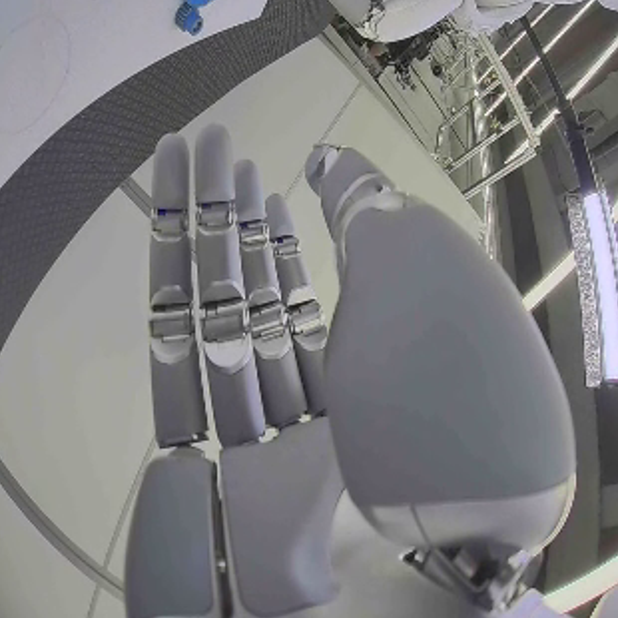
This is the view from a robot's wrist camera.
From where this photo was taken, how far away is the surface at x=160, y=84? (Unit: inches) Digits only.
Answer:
9
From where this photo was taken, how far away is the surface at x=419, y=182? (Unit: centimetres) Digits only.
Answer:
101
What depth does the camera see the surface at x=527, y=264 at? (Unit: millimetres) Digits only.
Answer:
1681
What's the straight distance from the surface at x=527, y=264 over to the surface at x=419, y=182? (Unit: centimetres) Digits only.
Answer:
147
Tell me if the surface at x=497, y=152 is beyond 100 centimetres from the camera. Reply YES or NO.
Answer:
YES.
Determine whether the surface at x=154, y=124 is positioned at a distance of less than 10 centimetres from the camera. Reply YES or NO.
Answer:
NO.
